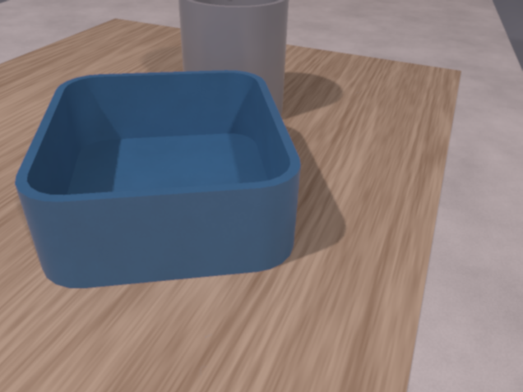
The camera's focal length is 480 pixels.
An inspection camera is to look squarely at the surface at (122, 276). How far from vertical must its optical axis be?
90°
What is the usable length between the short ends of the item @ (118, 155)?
124 millimeters
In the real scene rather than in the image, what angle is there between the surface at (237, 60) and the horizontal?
90°
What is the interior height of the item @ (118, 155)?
42 millimeters
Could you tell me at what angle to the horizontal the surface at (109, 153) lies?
0°
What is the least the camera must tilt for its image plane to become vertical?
35°
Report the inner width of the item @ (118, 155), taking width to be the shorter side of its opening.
110 millimeters
